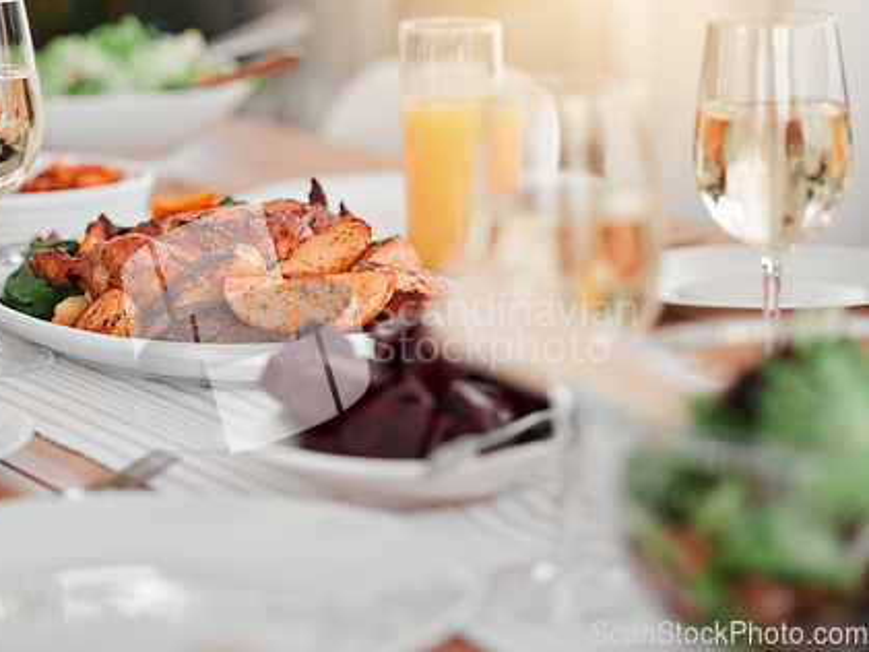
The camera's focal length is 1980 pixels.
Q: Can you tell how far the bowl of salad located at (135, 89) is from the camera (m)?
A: 1.854
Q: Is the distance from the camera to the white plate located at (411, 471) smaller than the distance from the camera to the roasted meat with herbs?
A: yes
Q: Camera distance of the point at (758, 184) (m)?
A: 0.961
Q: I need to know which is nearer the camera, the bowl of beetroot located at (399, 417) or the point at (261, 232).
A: bowl of beetroot located at (399, 417)
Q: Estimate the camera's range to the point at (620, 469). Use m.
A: 0.703
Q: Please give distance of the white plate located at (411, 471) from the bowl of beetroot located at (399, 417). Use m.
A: 0.035
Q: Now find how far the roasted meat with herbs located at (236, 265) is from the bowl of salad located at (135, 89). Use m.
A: 0.878
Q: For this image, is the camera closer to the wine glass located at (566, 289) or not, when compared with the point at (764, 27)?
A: yes
